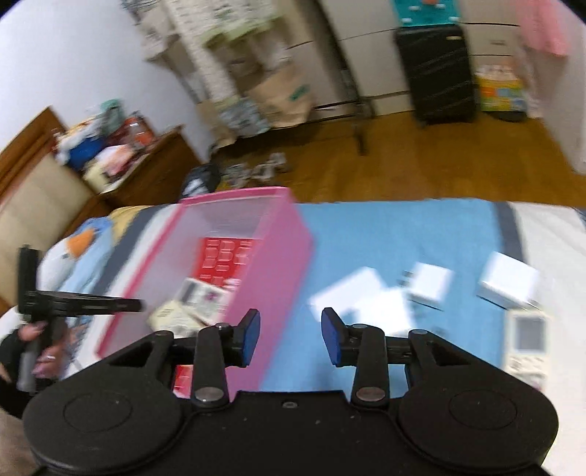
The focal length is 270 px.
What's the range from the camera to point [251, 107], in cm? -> 136.9
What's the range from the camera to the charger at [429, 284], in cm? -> 25.8
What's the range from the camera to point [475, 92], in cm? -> 91.1
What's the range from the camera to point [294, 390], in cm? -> 26.9
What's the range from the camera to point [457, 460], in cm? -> 3.2
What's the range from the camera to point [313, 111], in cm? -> 150.8
